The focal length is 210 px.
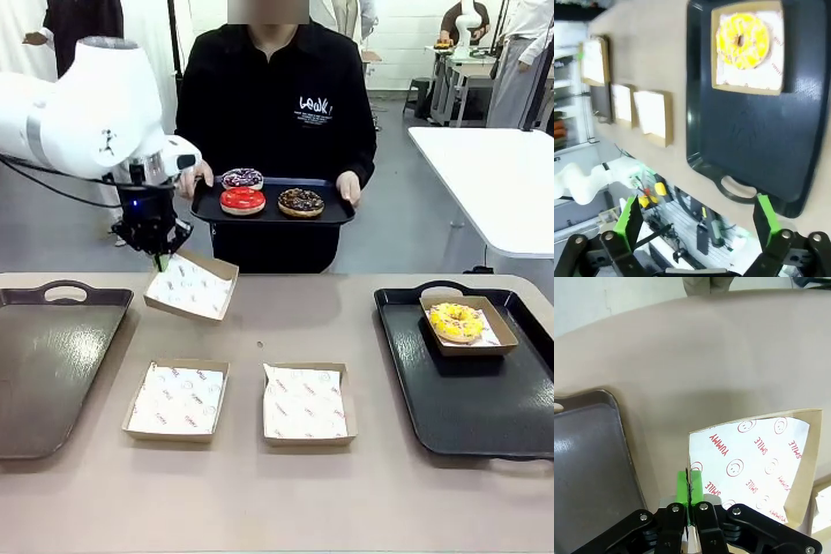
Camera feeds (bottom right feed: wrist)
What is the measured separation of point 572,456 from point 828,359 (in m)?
0.446

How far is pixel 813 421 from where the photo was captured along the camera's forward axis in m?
0.168

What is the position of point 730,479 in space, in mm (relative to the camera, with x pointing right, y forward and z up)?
(31, 163, -52)

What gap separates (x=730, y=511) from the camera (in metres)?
0.097

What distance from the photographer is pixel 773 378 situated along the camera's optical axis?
28.4cm

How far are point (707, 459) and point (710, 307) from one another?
8.58 inches

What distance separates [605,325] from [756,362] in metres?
0.228

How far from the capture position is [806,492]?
0.176 metres

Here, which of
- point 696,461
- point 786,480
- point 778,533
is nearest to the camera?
point 778,533

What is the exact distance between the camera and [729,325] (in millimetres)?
272

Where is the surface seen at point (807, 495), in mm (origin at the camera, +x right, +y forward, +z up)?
(115, 176, -80)

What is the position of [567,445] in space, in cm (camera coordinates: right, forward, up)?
(-20.5, 29.8, -4.9)

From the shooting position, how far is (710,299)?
0.267 m

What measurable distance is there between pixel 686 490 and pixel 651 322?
23.9cm

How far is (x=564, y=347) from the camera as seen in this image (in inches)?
10.90

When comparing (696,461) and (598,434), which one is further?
(598,434)

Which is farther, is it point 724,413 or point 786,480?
point 724,413

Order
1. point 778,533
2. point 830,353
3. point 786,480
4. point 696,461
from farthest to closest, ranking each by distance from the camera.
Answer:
point 830,353
point 786,480
point 696,461
point 778,533

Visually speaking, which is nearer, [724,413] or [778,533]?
[778,533]

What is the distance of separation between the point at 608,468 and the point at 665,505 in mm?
231

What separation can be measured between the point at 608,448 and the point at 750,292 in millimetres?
316

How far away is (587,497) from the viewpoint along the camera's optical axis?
1.021 feet

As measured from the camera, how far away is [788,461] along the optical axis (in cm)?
17.2
